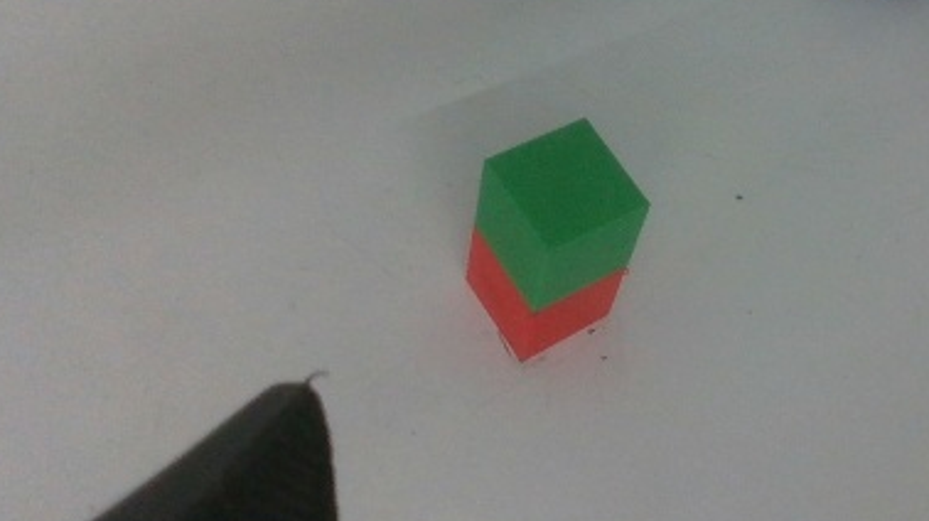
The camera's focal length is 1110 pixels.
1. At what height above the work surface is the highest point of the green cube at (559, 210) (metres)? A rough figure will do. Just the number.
0.11
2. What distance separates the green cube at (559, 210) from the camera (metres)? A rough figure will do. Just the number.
0.44
